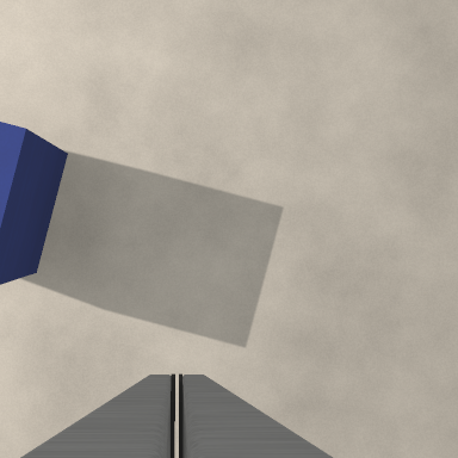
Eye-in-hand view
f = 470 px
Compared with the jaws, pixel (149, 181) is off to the left.
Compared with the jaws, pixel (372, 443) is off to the right.
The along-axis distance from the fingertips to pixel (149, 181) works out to 91 millimetres.
